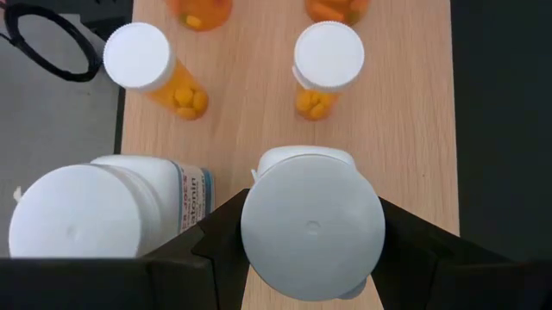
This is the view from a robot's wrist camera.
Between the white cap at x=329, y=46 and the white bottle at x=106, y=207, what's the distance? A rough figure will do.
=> Approx. 4 inches
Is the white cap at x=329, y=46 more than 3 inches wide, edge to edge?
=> No
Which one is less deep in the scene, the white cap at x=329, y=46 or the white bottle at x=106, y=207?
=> The white bottle
